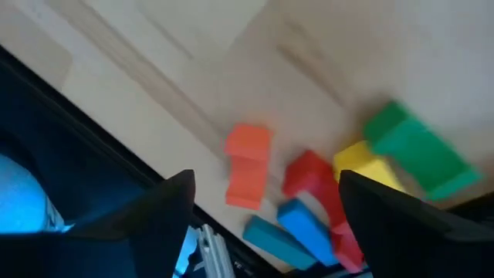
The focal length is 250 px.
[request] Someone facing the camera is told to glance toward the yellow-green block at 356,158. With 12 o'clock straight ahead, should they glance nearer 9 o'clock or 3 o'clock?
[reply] 9 o'clock
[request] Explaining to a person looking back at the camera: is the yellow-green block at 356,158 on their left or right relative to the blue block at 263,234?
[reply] left
